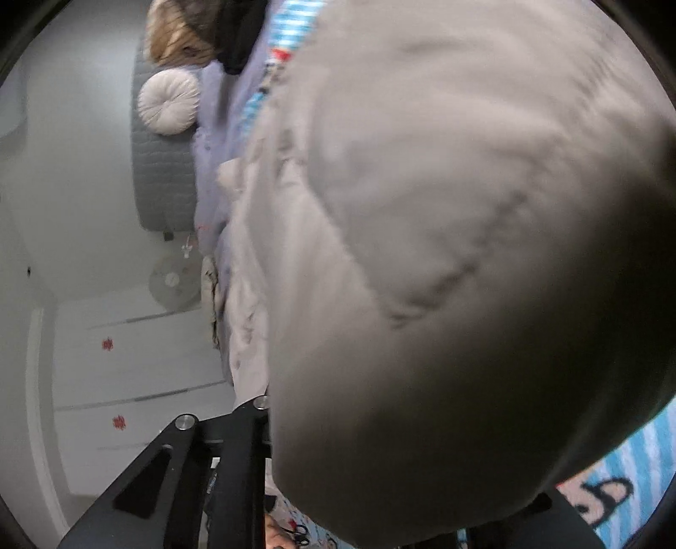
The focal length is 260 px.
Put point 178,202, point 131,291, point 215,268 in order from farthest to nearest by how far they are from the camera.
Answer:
point 131,291, point 178,202, point 215,268

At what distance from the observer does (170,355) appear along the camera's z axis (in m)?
1.810

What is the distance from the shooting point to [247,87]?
324 mm

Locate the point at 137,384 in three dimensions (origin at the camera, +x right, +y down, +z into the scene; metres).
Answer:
(-1.548, 0.778, 1.525)

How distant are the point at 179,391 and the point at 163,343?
448mm

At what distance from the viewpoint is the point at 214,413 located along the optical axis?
1.684 m

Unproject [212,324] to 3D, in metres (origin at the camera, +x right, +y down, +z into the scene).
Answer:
(-0.508, 0.156, 1.008)

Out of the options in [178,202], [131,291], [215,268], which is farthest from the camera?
[131,291]

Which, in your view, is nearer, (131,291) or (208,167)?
(208,167)

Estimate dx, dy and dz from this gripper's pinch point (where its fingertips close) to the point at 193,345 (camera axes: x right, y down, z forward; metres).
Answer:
(-1.183, 0.462, 1.817)

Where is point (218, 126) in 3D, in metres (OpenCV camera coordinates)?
(-0.334, -0.470, 0.597)

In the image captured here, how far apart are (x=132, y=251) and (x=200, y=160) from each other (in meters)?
1.123

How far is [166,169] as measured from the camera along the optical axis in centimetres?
116.2

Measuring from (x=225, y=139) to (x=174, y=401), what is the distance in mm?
1909

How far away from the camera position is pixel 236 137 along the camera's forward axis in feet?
1.384

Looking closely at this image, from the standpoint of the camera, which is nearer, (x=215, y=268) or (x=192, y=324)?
(x=215, y=268)

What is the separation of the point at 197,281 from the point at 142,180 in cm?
105.7

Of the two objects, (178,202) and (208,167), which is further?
(178,202)

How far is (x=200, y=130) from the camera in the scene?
959mm

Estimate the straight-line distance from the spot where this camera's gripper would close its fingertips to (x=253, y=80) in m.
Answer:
0.416

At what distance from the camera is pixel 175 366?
177.6cm

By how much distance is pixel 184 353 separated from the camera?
6.147 feet

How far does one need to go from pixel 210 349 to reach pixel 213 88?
1.918 m

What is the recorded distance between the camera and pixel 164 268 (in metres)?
1.819

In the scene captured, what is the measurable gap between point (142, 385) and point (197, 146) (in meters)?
1.777

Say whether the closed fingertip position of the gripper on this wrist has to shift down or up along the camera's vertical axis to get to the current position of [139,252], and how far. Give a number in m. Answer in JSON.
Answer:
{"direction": "up", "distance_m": 0.306}
